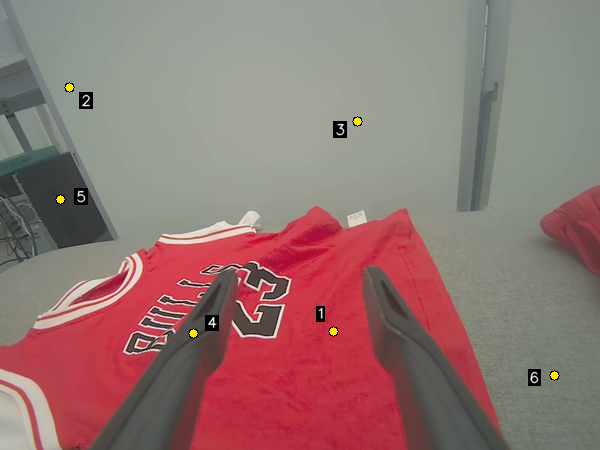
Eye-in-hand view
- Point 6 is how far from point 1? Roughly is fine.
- 146 mm
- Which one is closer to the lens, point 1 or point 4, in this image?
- point 4
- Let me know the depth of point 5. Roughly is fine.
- 1470 mm
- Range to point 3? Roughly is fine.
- 667 mm
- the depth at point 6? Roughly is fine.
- 185 mm
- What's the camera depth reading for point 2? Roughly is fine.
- 745 mm
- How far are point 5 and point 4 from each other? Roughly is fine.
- 1800 mm
